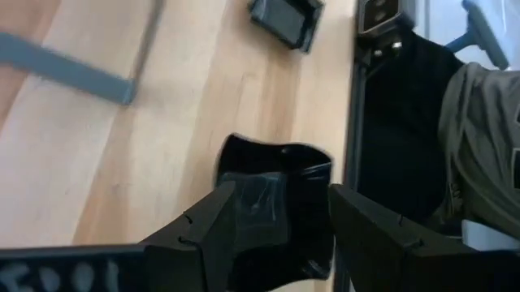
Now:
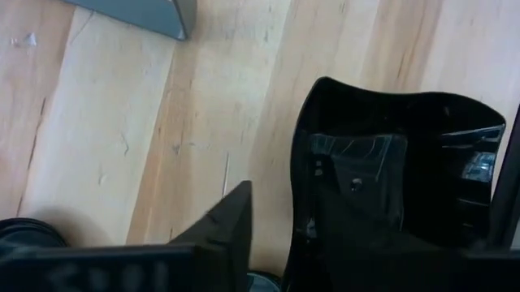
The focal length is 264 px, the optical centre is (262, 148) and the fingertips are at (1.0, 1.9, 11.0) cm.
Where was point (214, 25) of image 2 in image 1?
[150, 95]
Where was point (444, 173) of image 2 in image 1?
[309, 196]
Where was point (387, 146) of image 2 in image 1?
[273, 180]
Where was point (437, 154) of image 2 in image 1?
[302, 183]
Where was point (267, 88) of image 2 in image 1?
[190, 140]
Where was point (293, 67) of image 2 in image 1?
[209, 125]
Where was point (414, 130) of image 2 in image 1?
[287, 167]
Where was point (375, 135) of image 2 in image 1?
[265, 173]
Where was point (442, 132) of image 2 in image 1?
[303, 166]
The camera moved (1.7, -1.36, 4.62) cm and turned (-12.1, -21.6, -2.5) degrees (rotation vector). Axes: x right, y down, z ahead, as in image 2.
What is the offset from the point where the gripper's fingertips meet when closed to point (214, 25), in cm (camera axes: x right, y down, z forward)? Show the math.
Match in image 1: (150, 95)
Lens distortion: small
Corrected for the turn = (150, 95) rotated by (12.1, 21.6, 2.5) degrees = (256, 37)
Shift in x = 256 − 214 = 42 px
Pixels from centre = 256 − 262 = -6 px
Depth = (focal length × move right − pixels from centre × move ahead) / shift = (264 × 1.7 − (-6) × 4.62) / 42 = (448.8 − (-27.72)) / 42 = 476.52 / 42 = 11.3 cm
Right of the camera = (x − centre x) × depth / focal length = (214 − 262) × 11.3 / 264 = -2.1 cm
Down from the camera = (y − centre y) × depth / focal length = (25 − 148) × 11.3 / 264 = -5.3 cm
From the fingertips = (right, down, depth) − fingertips = (-2.1, -5.3, 11.3) − (1.0, 1.9, 11.0) = (-3.1, -7.2, 0.3) cm
Is that point where the fingertips would close? no
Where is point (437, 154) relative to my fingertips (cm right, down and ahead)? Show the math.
Match in image 1: (302, 183)
Lens distortion: small
Corrected for the turn = (302, 183) rotated by (12.1, 21.6, 2.5) degrees = (415, 132)
Shift in x = 415 − 437 = -22 px
Pixels from centre = 415 − 262 = 153 px
Depth = (focal length × move right − pixels from centre × move ahead) / shift = (264 × 1.7 − 153 × 4.62) / (-22) = (448.8 − 706.86) / (-22) = -258.06 / (-22) = 11.7 cm
Right of the camera = (x − centre x) × depth / focal length = (437 − 262) × 11.7 / 264 = 7.8 cm
Down from the camera = (y − centre y) × depth / focal length = (154 − 148) × 11.7 / 264 = 0.3 cm
From the fingertips = (right, down, depth) − fingertips = (7.8, 0.3, 11.7) − (1.0, 1.9, 11.0) = (6.8, -1.6, 0.7) cm
Is that point where the fingertips would close? no
